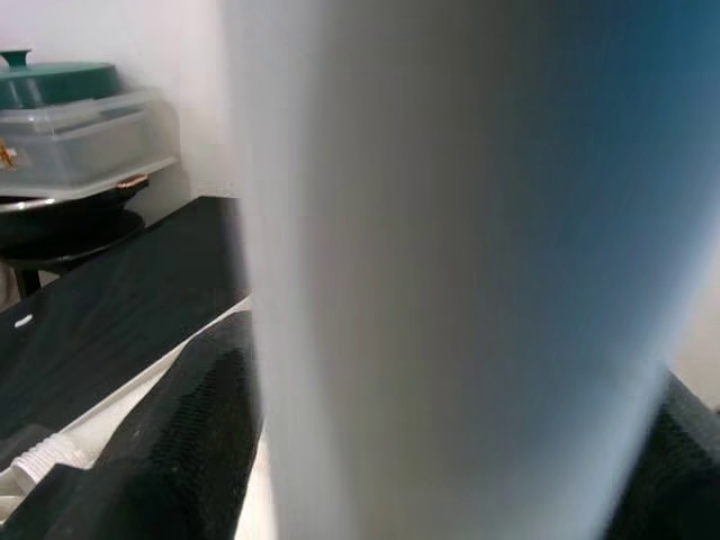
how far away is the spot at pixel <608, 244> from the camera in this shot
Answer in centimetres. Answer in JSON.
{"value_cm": 6.1}
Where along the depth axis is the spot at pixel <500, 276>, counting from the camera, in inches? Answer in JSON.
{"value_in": 2.3}
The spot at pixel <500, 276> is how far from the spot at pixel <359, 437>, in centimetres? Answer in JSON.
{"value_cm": 3.0}
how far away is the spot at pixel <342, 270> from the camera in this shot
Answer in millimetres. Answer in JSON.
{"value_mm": 67}
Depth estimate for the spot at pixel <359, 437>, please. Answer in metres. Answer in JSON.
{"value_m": 0.066}
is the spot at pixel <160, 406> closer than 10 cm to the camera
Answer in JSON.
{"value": true}
